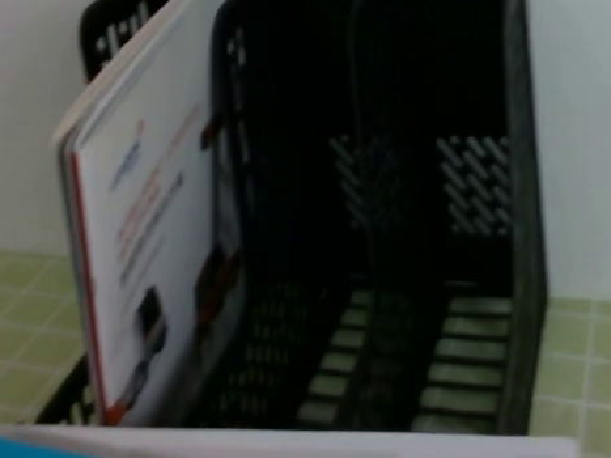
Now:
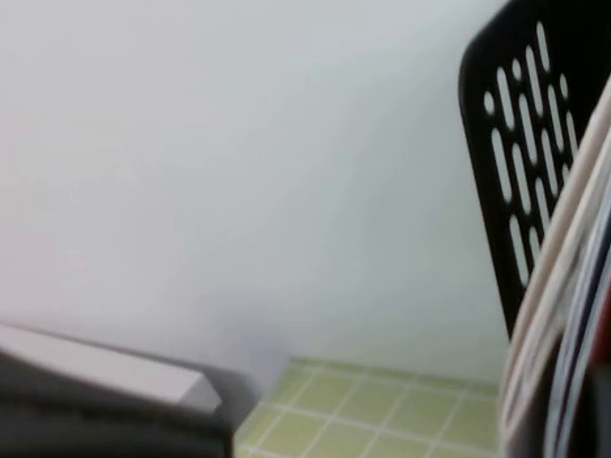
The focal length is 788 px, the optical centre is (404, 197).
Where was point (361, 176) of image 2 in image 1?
[21, 70]
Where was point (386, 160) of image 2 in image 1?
[42, 59]
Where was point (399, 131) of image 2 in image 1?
[53, 37]
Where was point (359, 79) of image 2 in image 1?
out of view
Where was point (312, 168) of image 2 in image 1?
out of view
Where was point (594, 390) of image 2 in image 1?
on the gripper
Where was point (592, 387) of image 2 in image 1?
on the gripper
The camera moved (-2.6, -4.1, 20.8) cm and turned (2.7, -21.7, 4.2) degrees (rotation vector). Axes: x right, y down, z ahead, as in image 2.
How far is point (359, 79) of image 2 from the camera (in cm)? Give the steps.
In image 1: out of view, so can't triangulate
Estimated depth ≈ 42.3 cm
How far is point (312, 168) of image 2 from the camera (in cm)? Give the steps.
In image 1: out of view, so can't triangulate
Estimated depth ≈ 48.2 cm
